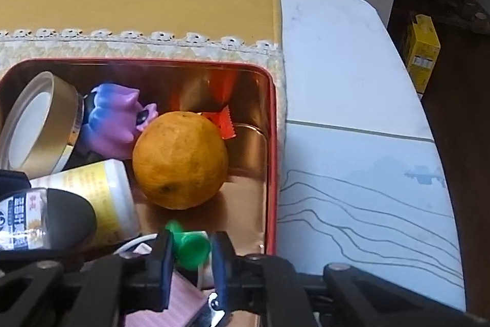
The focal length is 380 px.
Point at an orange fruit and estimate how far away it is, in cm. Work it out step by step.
Location: (180, 155)
Endpoints: (160, 116), (199, 204)
Apparent size = √((199 - 160)² + (204 - 116)²) = 96 px
Actual size ≈ 5.2 cm
Depth = focal length · actual size / apparent size = 380 · 5.2 / 96 = 20.6 cm
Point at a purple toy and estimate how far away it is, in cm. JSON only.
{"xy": [114, 121], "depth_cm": 22.1}
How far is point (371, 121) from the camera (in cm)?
28.7
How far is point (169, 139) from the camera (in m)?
0.196
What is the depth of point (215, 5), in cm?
41.8
